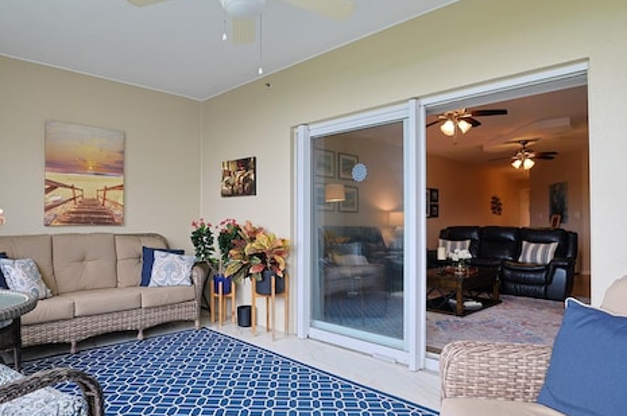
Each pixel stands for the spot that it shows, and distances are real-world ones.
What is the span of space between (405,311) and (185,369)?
5.76ft

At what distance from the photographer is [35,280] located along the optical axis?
11.7 feet

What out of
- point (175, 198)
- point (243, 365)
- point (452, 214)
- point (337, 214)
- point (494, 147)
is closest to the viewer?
point (243, 365)

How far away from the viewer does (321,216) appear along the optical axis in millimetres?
4243

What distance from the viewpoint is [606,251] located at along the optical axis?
2.48 meters

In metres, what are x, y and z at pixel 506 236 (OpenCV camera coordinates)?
(3.08, 0.44, 7.15)

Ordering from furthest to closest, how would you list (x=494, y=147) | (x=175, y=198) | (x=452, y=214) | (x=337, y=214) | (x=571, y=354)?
(x=452, y=214)
(x=494, y=147)
(x=175, y=198)
(x=337, y=214)
(x=571, y=354)

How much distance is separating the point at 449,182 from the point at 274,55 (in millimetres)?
6007

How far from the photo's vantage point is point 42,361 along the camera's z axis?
342 centimetres

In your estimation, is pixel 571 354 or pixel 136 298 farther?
pixel 136 298

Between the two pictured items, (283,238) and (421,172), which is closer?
(421,172)

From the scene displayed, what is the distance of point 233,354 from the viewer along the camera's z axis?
12.0 feet

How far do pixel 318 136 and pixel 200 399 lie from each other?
2.53 metres

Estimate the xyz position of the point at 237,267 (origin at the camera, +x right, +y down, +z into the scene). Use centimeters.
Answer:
(-74, 57, 423)

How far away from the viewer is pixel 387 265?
3.71 metres

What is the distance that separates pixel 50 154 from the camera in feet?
13.8

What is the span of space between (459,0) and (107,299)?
373 centimetres

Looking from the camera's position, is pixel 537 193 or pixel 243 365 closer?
pixel 243 365

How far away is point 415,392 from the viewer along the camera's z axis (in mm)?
2979

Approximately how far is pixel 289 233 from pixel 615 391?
3113mm

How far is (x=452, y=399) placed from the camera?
173 cm

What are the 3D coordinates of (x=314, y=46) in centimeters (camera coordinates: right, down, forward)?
(1, -146, 384)

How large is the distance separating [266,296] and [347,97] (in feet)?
6.88
